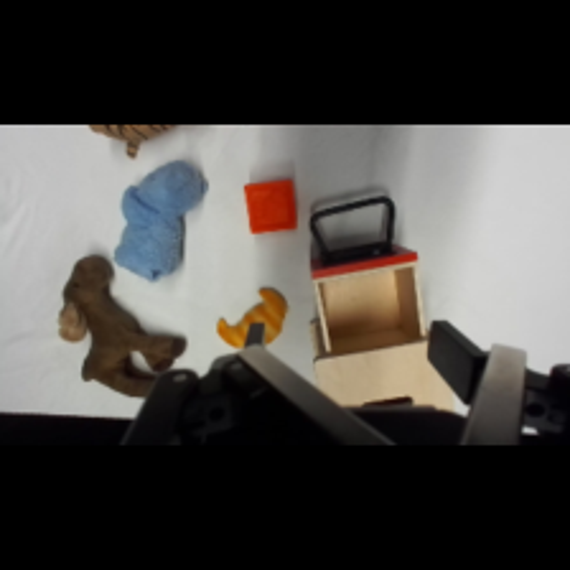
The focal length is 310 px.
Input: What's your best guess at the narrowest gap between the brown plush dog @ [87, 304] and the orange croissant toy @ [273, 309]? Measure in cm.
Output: 6.0
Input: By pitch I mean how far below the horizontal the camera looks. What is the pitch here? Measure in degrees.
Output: 72
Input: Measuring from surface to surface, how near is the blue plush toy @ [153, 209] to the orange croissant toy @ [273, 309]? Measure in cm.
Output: 10.4
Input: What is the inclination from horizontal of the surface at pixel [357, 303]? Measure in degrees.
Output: 3
